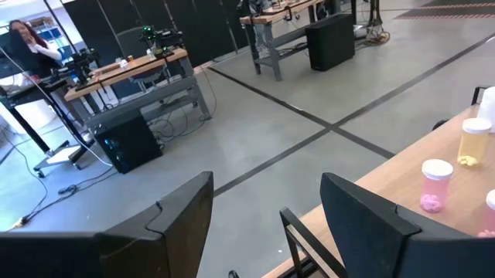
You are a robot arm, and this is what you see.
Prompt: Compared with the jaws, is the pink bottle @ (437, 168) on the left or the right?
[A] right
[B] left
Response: A

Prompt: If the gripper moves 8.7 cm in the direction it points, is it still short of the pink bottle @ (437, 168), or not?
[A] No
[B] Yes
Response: B

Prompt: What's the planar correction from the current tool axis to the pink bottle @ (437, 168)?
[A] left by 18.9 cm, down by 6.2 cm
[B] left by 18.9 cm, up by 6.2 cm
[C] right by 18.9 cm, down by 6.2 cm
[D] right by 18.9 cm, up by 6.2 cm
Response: C

